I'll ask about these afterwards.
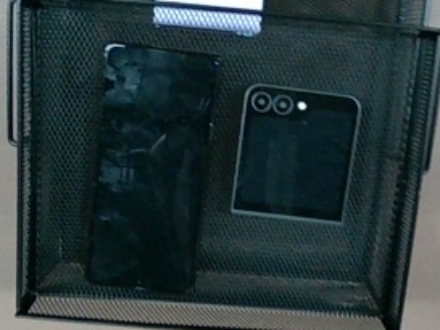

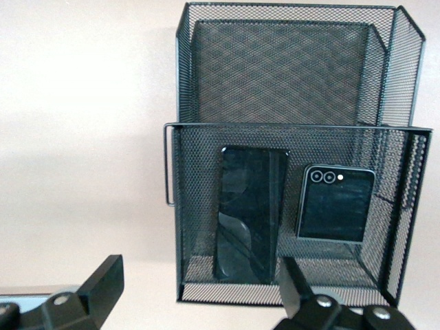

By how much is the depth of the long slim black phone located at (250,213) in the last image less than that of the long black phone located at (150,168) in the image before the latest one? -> 104 millimetres
